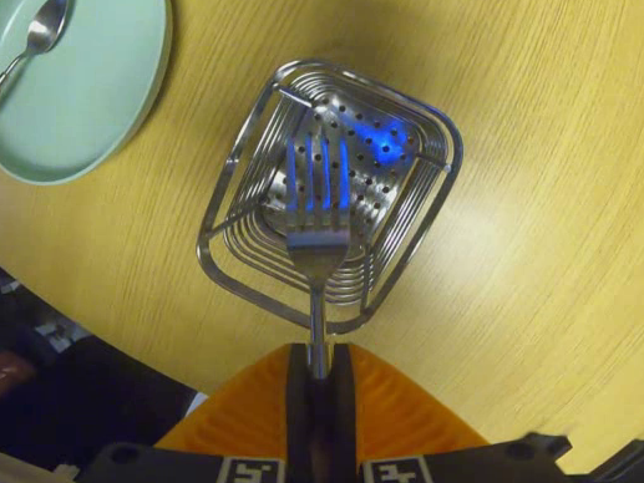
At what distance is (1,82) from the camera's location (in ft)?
0.725

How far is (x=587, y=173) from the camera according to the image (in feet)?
0.672

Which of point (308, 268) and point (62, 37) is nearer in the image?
point (308, 268)

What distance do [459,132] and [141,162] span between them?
0.649 feet

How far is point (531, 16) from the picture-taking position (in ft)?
0.602

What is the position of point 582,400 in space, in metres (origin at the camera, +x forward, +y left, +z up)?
(0.251, -0.201, -0.152)

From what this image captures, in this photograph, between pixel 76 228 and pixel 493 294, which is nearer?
pixel 493 294

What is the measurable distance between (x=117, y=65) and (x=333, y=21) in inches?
5.70

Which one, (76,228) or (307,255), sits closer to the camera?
(307,255)

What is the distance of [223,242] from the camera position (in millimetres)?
253

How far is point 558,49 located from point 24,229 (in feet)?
1.386

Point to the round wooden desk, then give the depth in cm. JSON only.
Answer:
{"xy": [552, 101], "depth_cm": 19.6}

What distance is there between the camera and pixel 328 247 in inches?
5.91

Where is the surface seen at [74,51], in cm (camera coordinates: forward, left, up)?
(22.2, 18.0, 14.8)

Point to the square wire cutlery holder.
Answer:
(253, 219)

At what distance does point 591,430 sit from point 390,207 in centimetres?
29.5

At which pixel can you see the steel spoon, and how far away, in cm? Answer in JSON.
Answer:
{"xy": [49, 25], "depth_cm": 20.9}

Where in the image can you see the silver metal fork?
(315, 207)

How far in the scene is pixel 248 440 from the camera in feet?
0.288

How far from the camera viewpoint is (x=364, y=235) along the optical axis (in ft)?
0.742

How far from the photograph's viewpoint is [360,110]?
20.8 cm

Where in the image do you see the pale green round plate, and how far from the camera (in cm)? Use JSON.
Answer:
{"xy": [104, 64], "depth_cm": 22.2}
